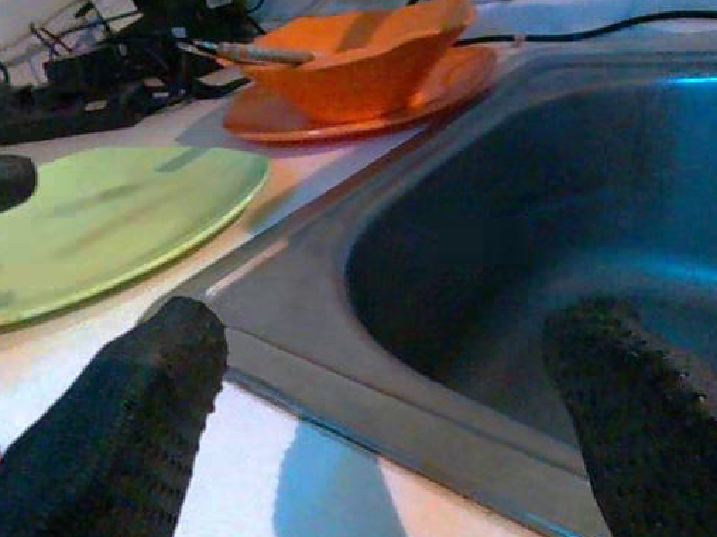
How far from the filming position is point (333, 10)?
65.1cm

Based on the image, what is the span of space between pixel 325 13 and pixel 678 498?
2.234 feet

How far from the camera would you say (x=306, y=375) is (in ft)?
0.652

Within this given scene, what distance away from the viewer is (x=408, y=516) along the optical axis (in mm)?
148

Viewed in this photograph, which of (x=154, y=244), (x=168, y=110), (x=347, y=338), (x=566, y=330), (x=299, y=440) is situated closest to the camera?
(x=566, y=330)

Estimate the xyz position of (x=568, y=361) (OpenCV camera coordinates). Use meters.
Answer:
(0.034, 0.015, 0.093)

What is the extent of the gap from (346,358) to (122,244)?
0.553 ft

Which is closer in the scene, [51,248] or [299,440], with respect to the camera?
[299,440]

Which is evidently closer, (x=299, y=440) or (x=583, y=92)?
(x=299, y=440)

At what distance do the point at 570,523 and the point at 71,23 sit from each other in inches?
33.62

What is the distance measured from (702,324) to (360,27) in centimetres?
36.2

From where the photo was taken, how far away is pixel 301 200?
32.5cm

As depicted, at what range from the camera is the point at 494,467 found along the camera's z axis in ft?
0.501

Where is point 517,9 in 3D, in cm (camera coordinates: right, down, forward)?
(14.7, -24.1, 53.0)

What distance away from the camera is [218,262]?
0.271m

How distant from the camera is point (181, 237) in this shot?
0.294 meters

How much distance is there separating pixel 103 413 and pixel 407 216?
0.888 feet

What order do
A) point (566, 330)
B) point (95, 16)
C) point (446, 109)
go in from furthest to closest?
1. point (95, 16)
2. point (446, 109)
3. point (566, 330)

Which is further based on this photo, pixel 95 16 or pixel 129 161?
pixel 95 16

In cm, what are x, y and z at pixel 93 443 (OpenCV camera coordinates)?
(-2.9, 1.9, 6.1)

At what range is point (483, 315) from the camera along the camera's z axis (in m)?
0.410

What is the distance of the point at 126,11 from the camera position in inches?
27.00

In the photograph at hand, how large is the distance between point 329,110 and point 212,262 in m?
0.176
